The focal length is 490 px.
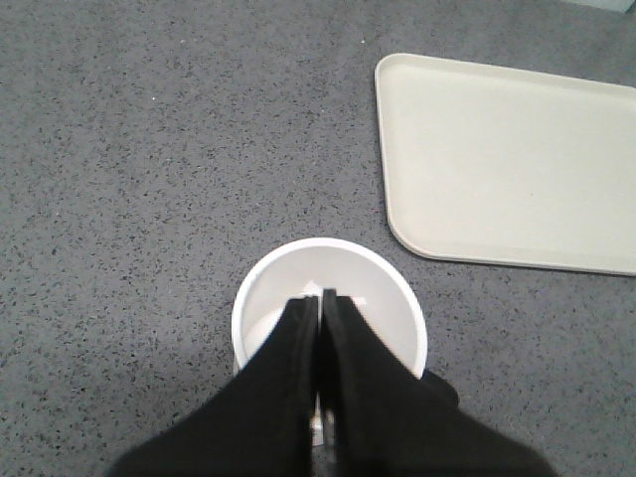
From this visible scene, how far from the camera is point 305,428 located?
78 mm

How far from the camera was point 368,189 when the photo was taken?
38.2cm

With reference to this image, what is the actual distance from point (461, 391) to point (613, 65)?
1.381 feet

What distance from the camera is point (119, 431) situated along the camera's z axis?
0.264 meters

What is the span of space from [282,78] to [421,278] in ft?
0.696

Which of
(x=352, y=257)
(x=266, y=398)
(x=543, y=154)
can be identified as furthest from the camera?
(x=543, y=154)

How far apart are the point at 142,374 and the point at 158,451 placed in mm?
244

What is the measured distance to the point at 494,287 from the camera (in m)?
0.356

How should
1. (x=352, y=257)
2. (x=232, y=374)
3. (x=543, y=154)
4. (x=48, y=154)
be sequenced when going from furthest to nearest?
(x=543, y=154)
(x=48, y=154)
(x=232, y=374)
(x=352, y=257)

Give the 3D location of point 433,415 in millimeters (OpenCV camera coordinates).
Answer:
(16, 28, 69)

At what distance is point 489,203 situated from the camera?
39.5cm

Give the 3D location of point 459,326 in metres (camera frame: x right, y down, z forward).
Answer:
(0.096, 0.075, 0.334)

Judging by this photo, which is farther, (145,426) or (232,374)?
(232,374)

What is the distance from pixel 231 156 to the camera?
0.374 m

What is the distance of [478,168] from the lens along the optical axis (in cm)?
41.3

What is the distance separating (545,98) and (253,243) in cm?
32.7

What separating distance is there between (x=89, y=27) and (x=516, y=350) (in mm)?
421

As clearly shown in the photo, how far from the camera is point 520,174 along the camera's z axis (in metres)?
0.418

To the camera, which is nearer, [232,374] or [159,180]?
[232,374]

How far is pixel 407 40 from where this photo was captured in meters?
0.488

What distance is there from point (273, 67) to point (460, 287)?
24.6 centimetres

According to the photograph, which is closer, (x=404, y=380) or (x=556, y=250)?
(x=404, y=380)

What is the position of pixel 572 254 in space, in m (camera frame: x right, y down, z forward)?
(0.198, 0.030, 0.382)
